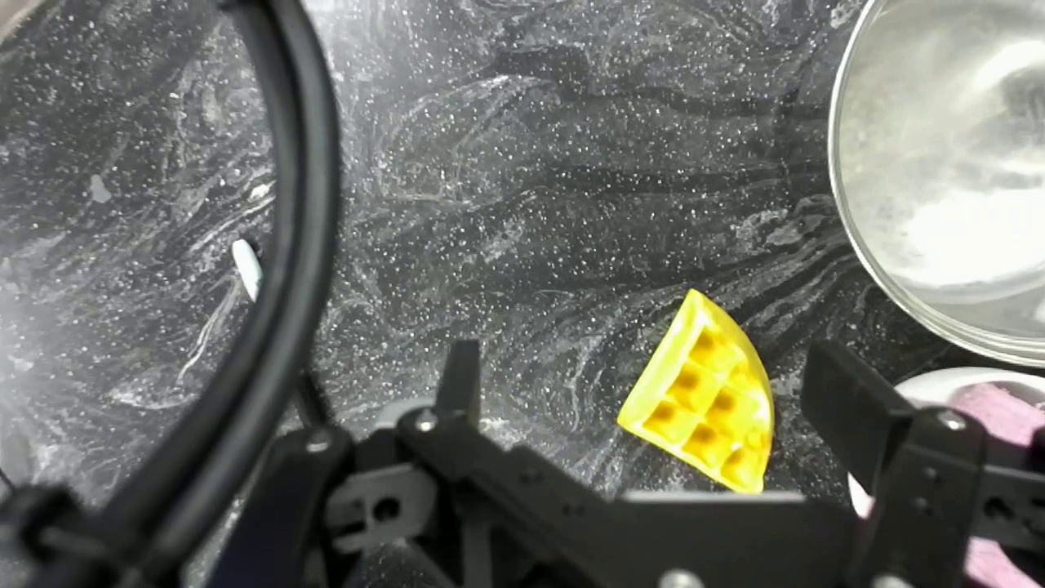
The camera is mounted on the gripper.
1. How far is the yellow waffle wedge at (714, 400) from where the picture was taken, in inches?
It's roughly 12.0 in from the lens.
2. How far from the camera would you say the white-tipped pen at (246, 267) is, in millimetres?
Its depth is about 346 mm.
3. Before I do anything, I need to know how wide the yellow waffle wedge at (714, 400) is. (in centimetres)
I'd estimate 7.0 cm.
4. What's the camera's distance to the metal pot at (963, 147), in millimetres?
Roughly 297 mm.
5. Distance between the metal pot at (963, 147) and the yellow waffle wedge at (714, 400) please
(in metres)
Somewhere around 0.175 m.
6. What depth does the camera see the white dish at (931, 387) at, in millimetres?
Roughly 301 mm.
